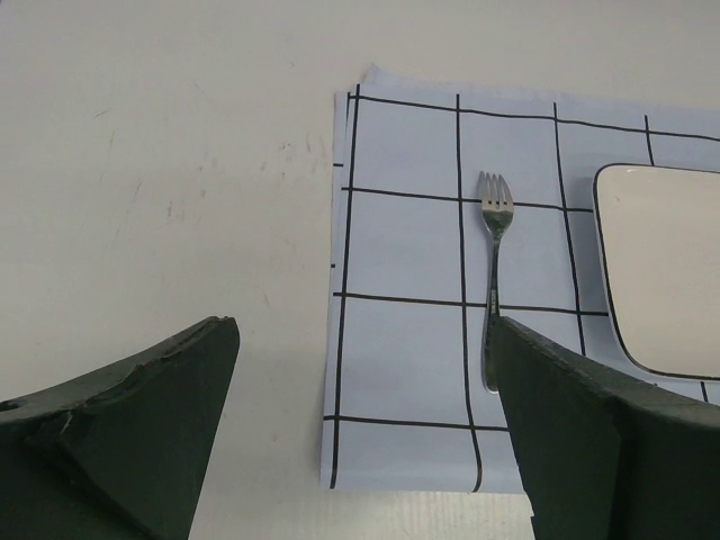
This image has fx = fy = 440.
[request] Estimate how much forward motion is left before the fingertips draw level with the silver fork. Answer in inches. Just the number.
[reply] 6.6
[request] How far should I advance the hand so its fingertips are level with the plate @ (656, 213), in inches? Just the number.
[reply] 6.5
[request] Tell me which way, left or right, the TCP should go for the plate.
[reply] right
[request] Is the silver fork to your left, gripper-wise?
[reply] no
